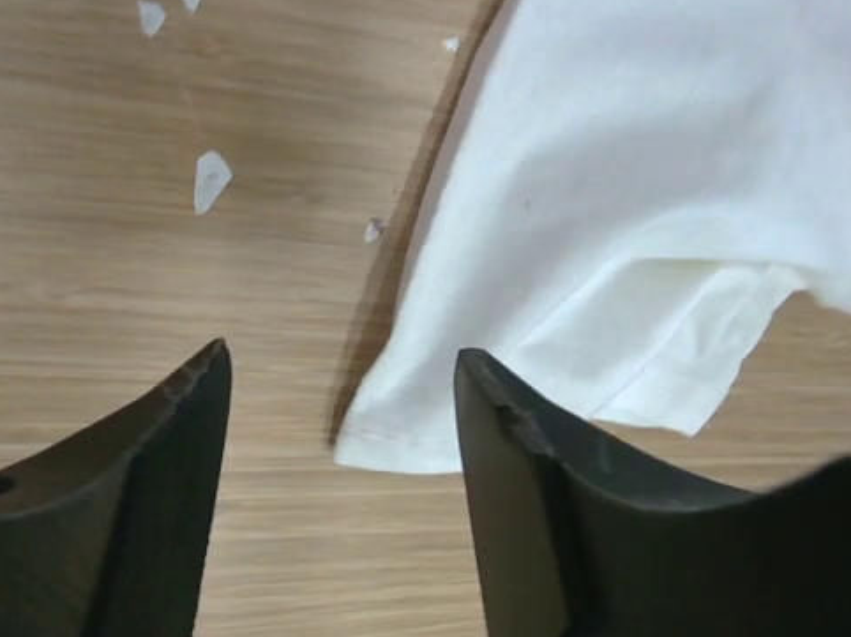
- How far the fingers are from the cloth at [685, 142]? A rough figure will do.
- Roughly 11cm.
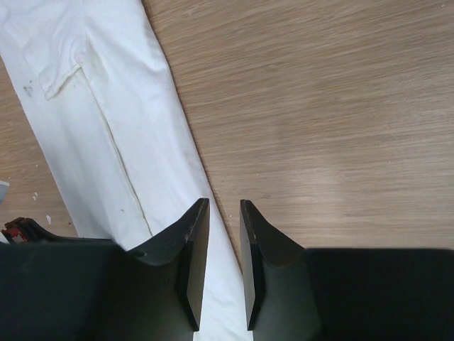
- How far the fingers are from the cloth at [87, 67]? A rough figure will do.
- Roughly 27cm.
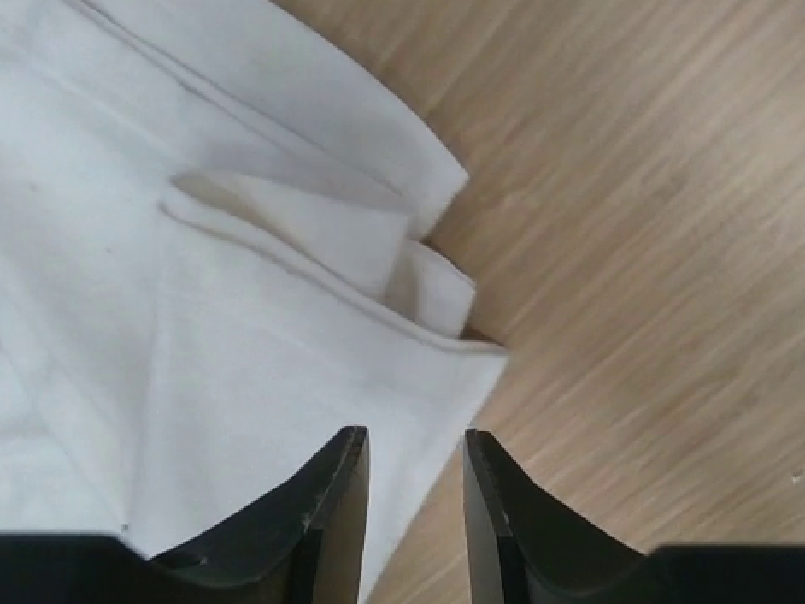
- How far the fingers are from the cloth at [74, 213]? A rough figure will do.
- Roughly 17cm.
